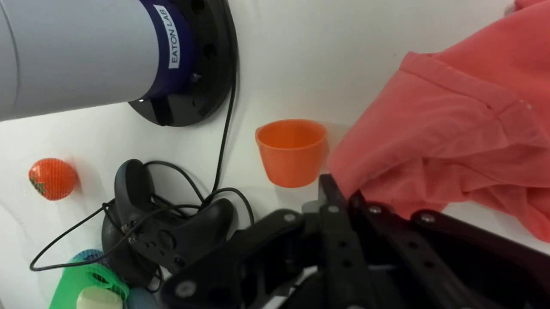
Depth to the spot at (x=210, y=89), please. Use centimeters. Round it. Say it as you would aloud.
Thirty centimetres.
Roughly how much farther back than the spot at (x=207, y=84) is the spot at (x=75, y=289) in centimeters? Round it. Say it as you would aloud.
Fifteen centimetres.
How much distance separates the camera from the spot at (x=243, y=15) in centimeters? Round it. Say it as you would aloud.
Twenty-eight centimetres.
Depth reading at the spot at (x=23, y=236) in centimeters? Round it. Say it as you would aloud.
Sixty-one centimetres.
